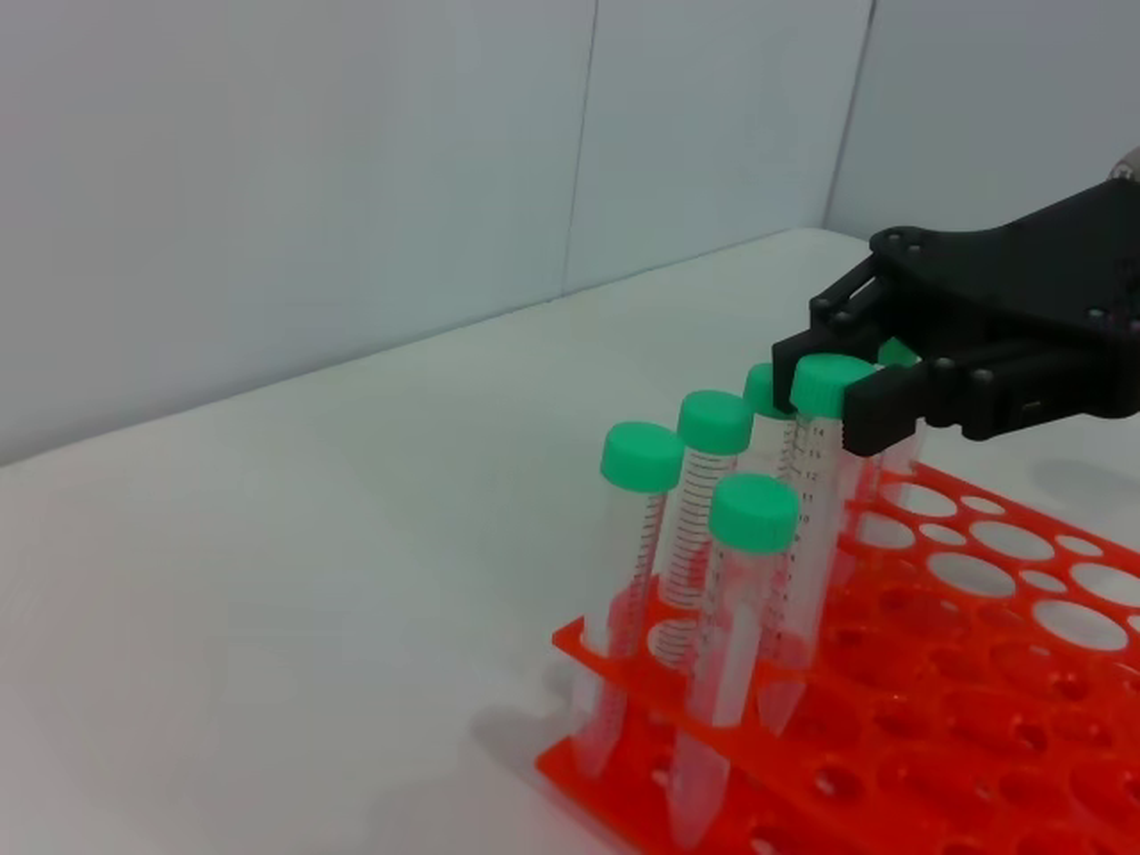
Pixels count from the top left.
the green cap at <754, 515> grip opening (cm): 2
